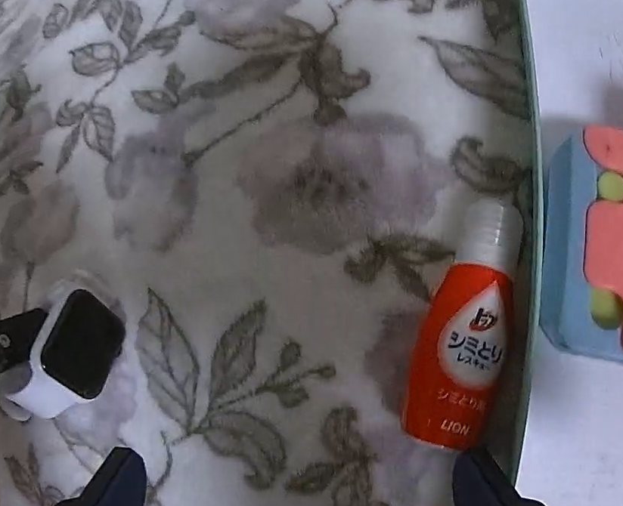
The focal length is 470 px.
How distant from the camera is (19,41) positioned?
0.280 meters

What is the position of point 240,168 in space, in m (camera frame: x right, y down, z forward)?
(-0.027, -0.033, 0.177)

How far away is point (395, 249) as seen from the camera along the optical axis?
0.492ft

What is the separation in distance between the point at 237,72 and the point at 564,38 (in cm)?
13.6

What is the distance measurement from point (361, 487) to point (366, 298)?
60mm

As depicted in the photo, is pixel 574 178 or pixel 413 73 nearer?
pixel 574 178

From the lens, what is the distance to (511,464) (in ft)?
0.369

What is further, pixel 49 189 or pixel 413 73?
pixel 49 189

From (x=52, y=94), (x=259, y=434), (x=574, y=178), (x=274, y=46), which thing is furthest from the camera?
(x=52, y=94)

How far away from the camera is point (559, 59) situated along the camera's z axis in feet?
0.486

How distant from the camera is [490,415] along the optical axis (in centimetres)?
12.6

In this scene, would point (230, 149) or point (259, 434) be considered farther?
point (230, 149)

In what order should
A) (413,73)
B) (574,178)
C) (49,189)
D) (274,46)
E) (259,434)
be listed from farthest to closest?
(49,189) → (274,46) → (413,73) → (259,434) → (574,178)

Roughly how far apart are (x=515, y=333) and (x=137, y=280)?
141 mm

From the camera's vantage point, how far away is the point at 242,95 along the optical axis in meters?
0.187

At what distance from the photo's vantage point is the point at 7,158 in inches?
9.26

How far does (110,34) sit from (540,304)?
0.847 ft

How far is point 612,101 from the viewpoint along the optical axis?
0.453ft

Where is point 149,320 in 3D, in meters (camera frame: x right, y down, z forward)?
(-0.062, 0.025, 0.171)

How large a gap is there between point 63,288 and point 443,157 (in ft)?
0.492

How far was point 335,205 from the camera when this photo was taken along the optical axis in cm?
16.1

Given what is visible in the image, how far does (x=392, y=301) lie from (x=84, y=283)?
5.18 inches

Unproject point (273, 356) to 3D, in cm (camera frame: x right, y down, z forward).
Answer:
(-1.3, 3.4, 15.2)
